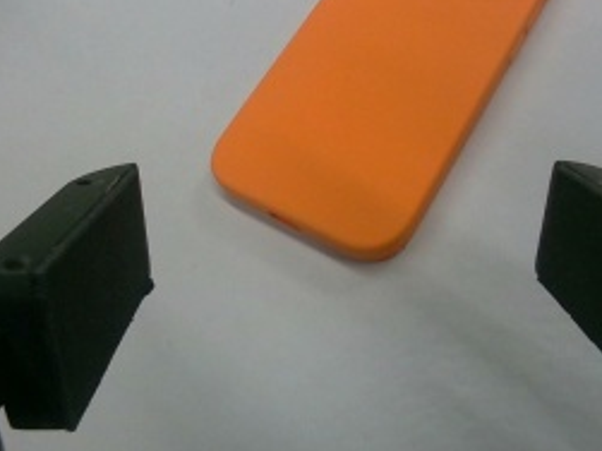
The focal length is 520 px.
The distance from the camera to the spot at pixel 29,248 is 7.2cm.
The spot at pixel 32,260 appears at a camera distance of 6.9cm.
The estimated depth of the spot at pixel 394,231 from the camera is 15.1cm.
